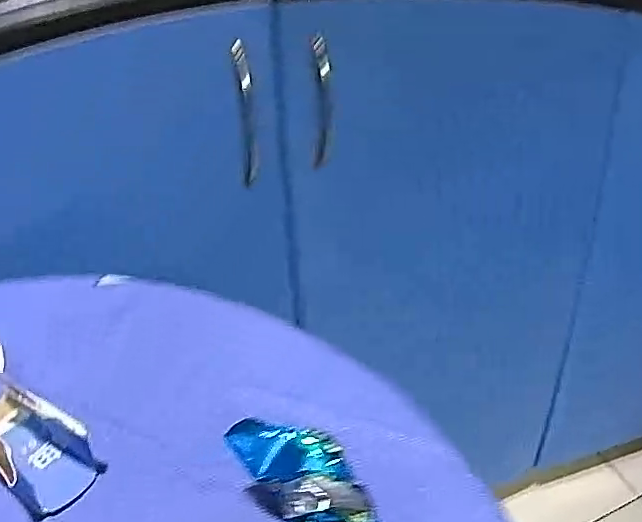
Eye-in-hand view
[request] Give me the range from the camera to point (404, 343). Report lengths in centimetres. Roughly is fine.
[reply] Roughly 64 centimetres from the viewpoint.
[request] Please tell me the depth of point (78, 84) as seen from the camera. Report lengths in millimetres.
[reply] I'd estimate 396 millimetres.
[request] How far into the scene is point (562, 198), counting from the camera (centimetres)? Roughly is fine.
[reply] The depth is 63 centimetres.
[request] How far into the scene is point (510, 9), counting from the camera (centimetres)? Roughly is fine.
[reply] That's 50 centimetres.
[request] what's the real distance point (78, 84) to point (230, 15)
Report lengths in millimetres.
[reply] 114 millimetres
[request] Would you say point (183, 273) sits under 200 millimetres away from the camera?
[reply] No
